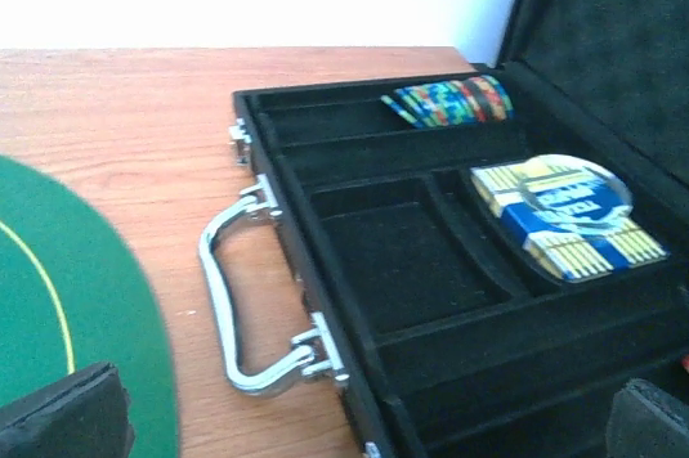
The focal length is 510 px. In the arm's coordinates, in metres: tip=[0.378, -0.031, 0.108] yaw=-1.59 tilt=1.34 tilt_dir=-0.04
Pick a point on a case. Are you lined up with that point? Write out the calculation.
Case: pixel (478, 368)
Going straight down, the gripper lands: below the image
Offset right in the image ≈ 0.051 m
Offset up in the image ≈ 0.071 m
Image right, in the arm's axes = (cos(yaw), sin(yaw)) = (cos(-1.59), sin(-1.59)) = (-0.019, -1.000)
Image up, in the arm's axes = (-sin(yaw), cos(yaw)) = (1.000, -0.019)
Move = offset right × image right + offset up × image up = 0.051 × (-0.019, -1.000) + 0.071 × (1.000, -0.019) = (0.070, -0.052) m
New position = tip + move = (0.378, -0.031) + (0.070, -0.052) = (0.448, -0.083) m
Length of the move = √(0.070² + (-0.052)²) = 0.087 m
Lined up (within 0.02 m)? 0.087 ≥ 0.02, so no
